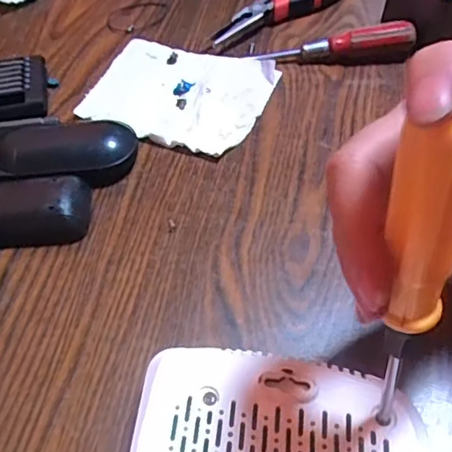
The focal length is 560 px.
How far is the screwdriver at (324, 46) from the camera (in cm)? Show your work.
Edges: (252, 59), (415, 28)
True size parallel to the image plane ≈ 12.7 cm
Apparent size = √((415 - 252)² + (59 - 28)²) = 166 px
Depth = focal length × true size / apparent size = 560 × 12.7 / 166 = 42.8 cm
